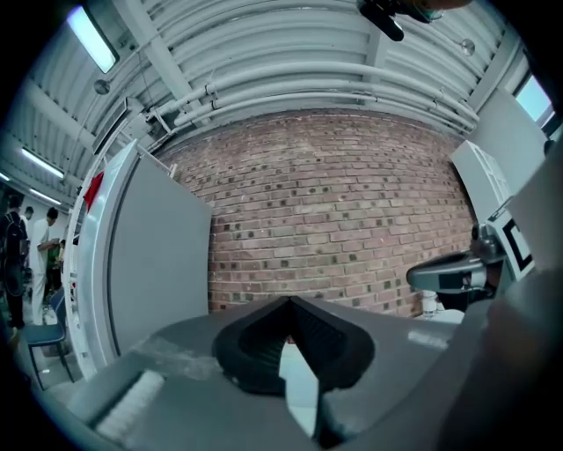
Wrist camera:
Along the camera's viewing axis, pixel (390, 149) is 78.7 centimeters out.
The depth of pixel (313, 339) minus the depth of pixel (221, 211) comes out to -74.5 centimeters.
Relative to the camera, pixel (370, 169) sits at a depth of 75.9 centimeters.
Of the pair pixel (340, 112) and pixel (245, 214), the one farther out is pixel (340, 112).
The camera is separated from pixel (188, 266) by 51.5 centimeters.
